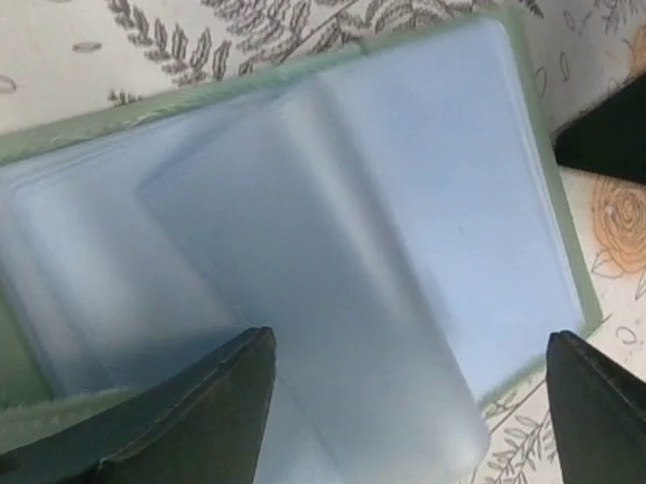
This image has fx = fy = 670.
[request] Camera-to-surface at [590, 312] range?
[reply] About 8.2 inches.
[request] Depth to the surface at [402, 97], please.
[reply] About 6.6 inches.
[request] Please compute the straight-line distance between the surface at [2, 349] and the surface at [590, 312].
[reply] About 6.5 inches.
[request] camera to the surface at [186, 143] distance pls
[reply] About 5.9 inches.
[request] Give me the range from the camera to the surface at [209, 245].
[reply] About 5.9 inches.
